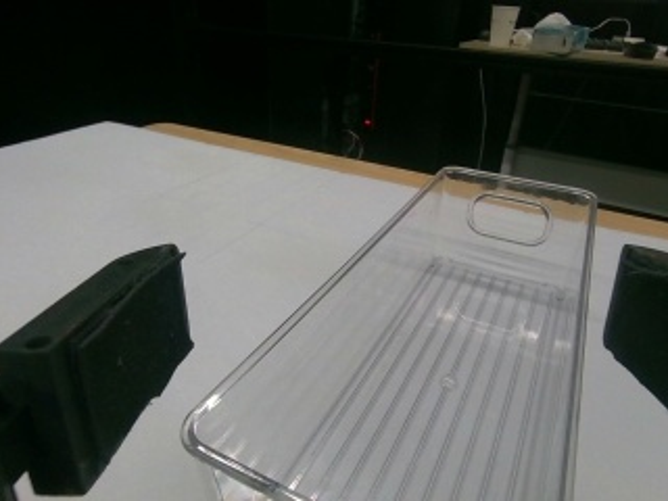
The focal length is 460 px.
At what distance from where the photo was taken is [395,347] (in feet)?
0.854

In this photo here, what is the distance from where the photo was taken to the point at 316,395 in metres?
0.213

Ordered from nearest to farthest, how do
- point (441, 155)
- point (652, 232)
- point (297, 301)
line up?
1. point (297, 301)
2. point (652, 232)
3. point (441, 155)

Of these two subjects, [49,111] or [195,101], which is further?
[195,101]

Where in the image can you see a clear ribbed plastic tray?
(481,355)

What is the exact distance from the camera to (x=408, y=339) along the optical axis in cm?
26.8

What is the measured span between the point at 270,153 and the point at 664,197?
149.4cm

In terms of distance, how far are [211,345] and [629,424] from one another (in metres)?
0.225

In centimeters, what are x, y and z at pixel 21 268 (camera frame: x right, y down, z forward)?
(-22.2, 1.3, 33.4)

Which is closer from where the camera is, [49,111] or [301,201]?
[301,201]

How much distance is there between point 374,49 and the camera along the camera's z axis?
1.181 meters

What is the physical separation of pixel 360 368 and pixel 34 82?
50.94 inches

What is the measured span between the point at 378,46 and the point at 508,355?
109.0 cm

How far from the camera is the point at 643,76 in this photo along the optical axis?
92.2cm

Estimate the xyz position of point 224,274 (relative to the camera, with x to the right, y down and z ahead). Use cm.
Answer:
(-7.8, 1.7, 32.8)

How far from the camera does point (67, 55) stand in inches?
48.55

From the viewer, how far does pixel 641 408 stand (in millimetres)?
226

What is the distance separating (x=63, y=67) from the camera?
1229mm
